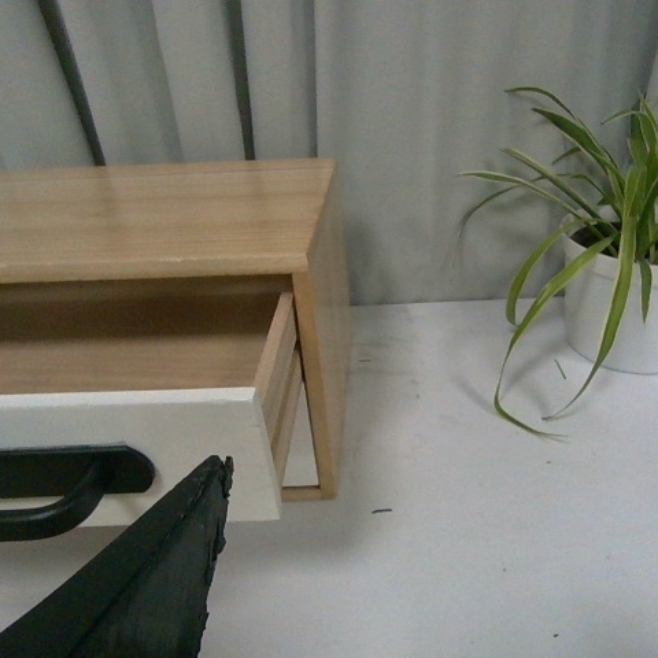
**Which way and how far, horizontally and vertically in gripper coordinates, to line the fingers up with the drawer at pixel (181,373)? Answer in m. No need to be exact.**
Left 0.14 metres, then down 0.13 metres.

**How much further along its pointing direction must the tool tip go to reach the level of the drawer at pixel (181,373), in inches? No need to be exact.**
Roughly 9 inches.

